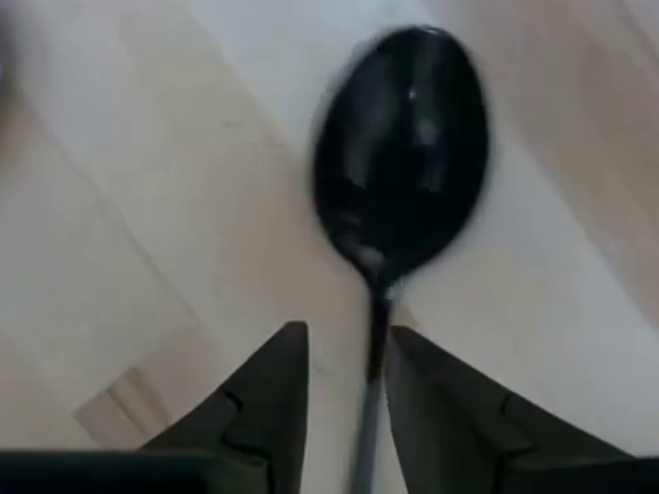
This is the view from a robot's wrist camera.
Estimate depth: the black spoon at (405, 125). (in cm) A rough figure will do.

It's 11 centimeters away.

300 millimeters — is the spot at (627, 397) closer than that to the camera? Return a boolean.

True

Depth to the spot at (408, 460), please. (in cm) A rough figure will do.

9 centimeters from the camera.

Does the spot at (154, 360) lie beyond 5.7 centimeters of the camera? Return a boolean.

True

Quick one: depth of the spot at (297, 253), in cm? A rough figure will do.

13 centimeters from the camera.

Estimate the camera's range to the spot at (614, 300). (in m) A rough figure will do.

That's 0.13 meters.

